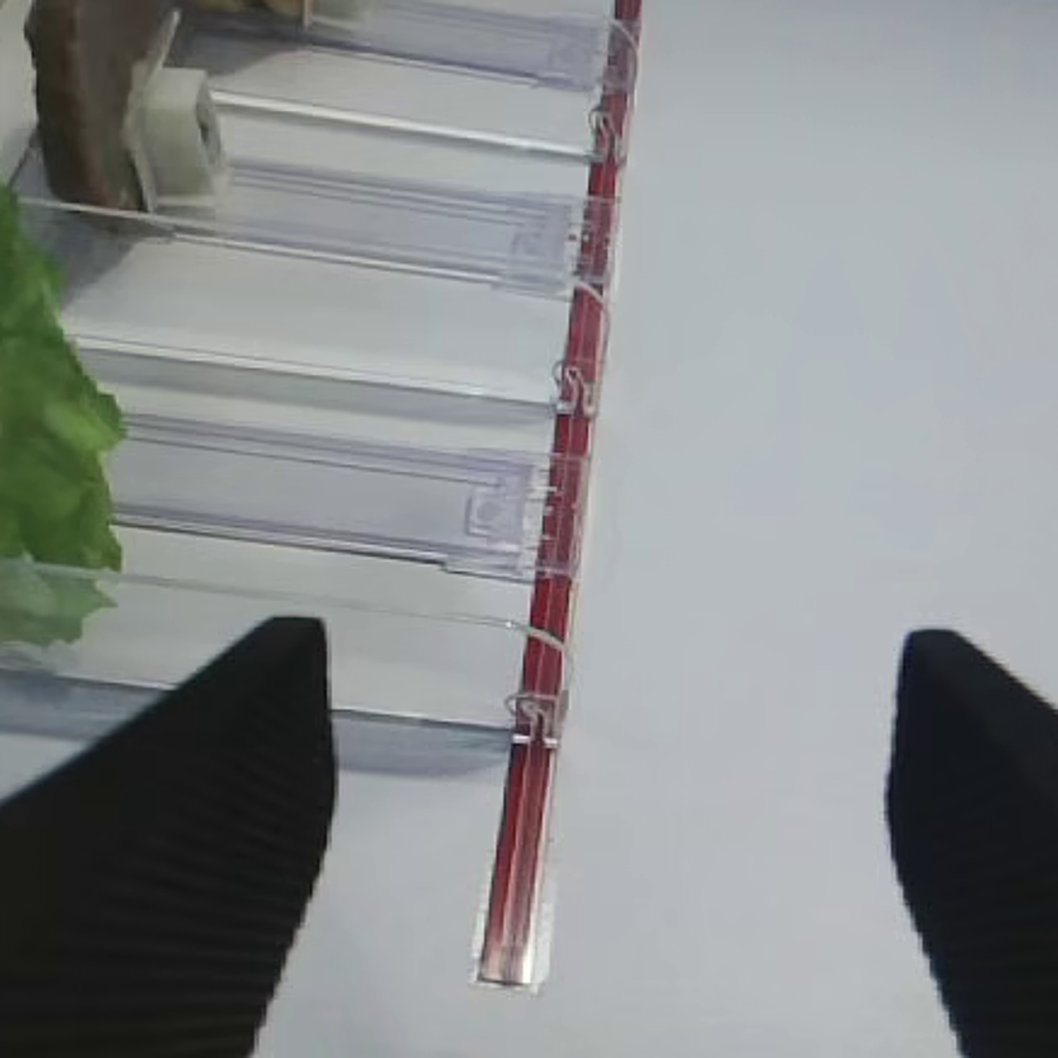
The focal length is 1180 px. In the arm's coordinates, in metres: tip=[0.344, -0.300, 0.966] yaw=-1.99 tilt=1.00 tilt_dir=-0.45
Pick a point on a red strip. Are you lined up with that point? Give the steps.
Red strip: at (516, 865)
Where the gripper would land if lowered vertically: (583, 1004)
Error right in the image ~ -0.016 m
Error up in the image ~ 0.029 m
Image right, in the arm's axes = (cos(yaw), sin(yaw)) = (cos(-1.99), sin(-1.99)) = (-0.407, -0.913)
Image up, in the arm's axes = (-sin(yaw), cos(yaw)) = (0.913, -0.407)
Move = error right * image right + error up * image up = -0.016 * (-0.407, -0.913) + 0.029 * (0.913, -0.407) = (0.033, 0.003) m
Goal = tip + move = (0.344, -0.300) + (0.033, 0.003) = (0.377, -0.297) m
Distance to move = sqrt(0.033**2 + 0.003**2) = 0.033 m
Lined up (within 0.02 m)? 0.033 >= 0.02, so no
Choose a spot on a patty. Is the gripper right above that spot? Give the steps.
Patty: at (93, 54)
Where the gripper would land if lowered vertically: (583, 1004)
Error right in the image ~ -0.136 m
Error up in the image ~ 0.213 m
Image right, in the arm's axes = (cos(yaw), sin(yaw)) = (cos(-1.99), sin(-1.99)) = (-0.407, -0.913)
Image up, in the arm's axes = (-sin(yaw), cos(yaw)) = (0.913, -0.407)
Move = error right * image right + error up * image up = -0.136 * (-0.407, -0.913) + 0.213 * (0.913, -0.407) = (0.250, 0.037) m
Goal = tip + move = (0.344, -0.300) + (0.250, 0.037) = (0.594, -0.263) m
Distance to move = sqrt(0.250**2 + 0.037**2) = 0.253 m
Lined up (within 0.02 m)? 0.253 >= 0.02, so no
